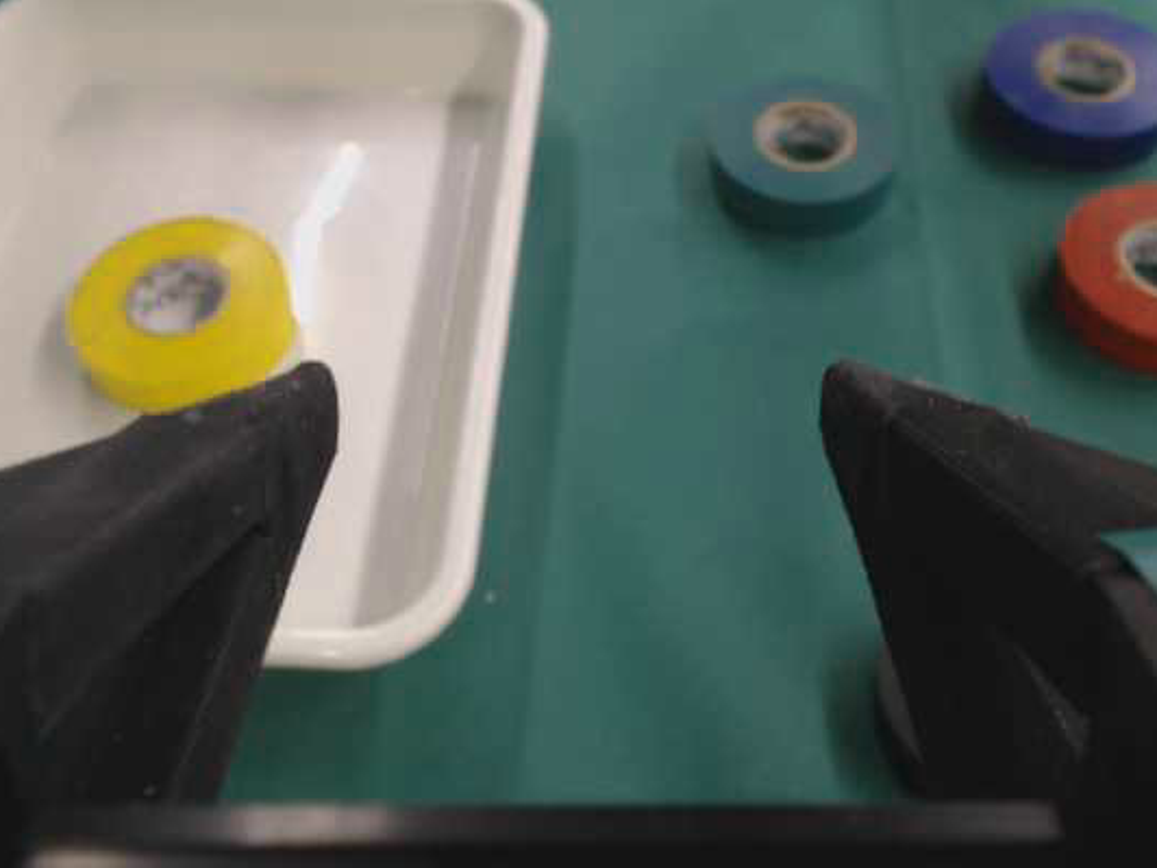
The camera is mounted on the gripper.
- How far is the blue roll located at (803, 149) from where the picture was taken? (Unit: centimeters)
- Depth: 54.9 centimeters.
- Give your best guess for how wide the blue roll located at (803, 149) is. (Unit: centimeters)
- 6.7 centimeters, roughly.
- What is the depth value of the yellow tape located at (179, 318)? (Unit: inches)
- I'd estimate 18.9 inches.
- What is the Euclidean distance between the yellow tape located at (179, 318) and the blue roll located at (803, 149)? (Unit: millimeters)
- ~248 millimeters
